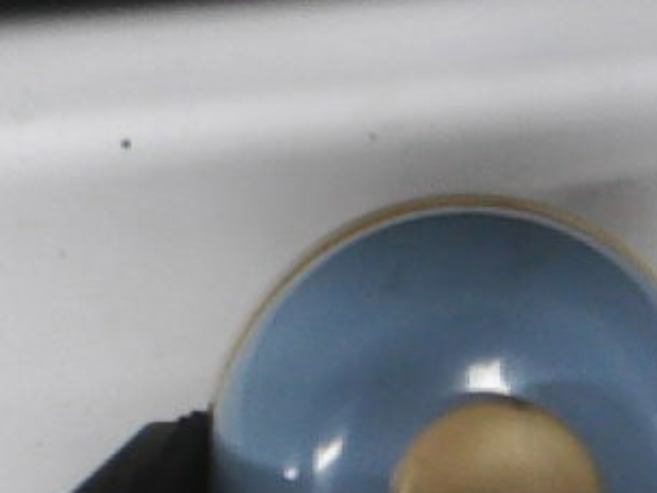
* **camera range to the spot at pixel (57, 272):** 0.172 meters
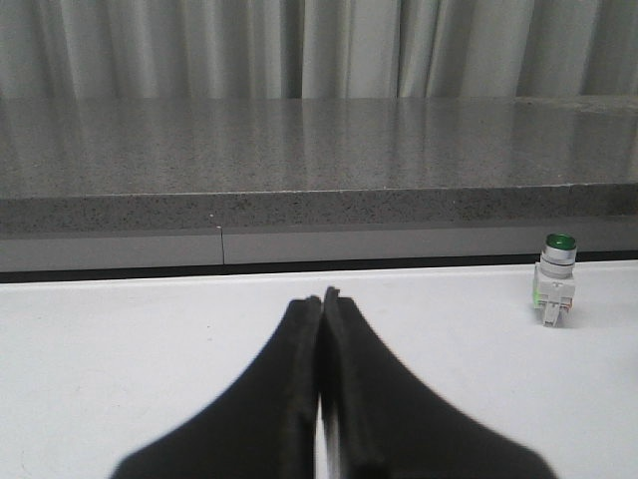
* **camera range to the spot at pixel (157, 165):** 0.594 meters
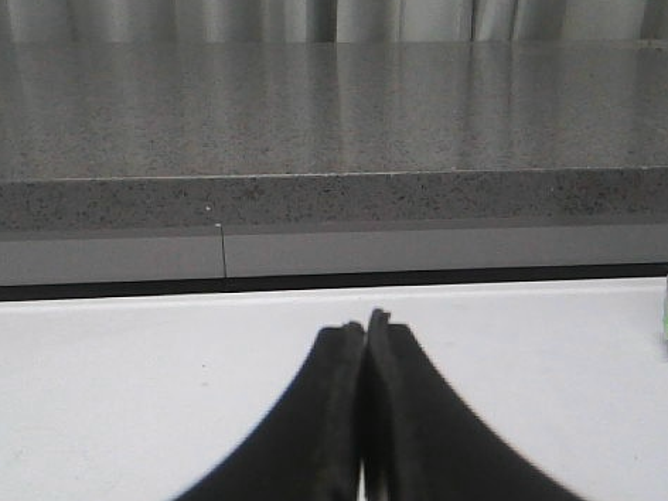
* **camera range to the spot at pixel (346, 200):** 0.513 meters
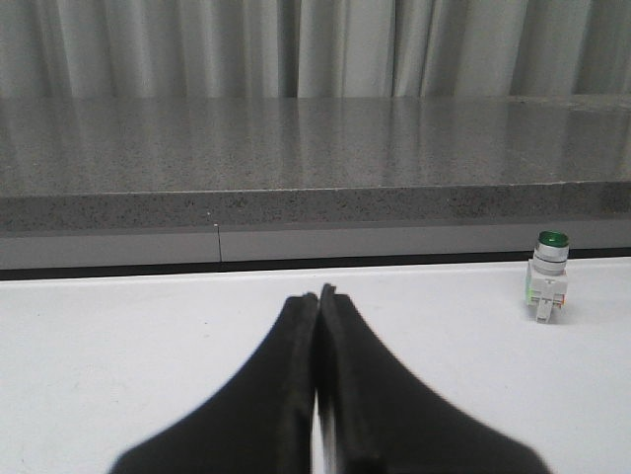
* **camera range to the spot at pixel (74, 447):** 0.321 meters
